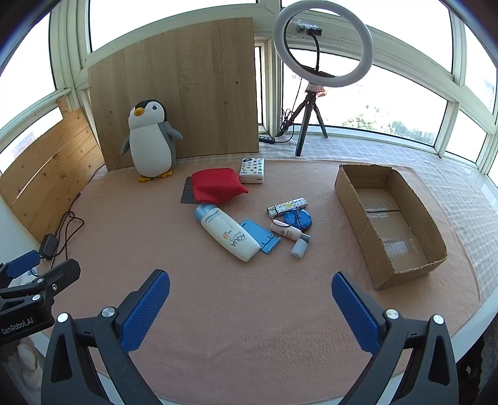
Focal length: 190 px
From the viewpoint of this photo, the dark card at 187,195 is 42.0 centimeters away.
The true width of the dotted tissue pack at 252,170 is 5.4 centimeters.
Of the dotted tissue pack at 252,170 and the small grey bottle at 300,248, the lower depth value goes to the small grey bottle.
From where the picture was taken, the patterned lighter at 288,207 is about 36.6 centimeters away.
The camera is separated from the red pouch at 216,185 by 35.8 centimeters.
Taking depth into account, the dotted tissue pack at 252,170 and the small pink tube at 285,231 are 16.8 centimeters apart.
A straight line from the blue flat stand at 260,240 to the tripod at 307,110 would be 38.7 centimeters long.
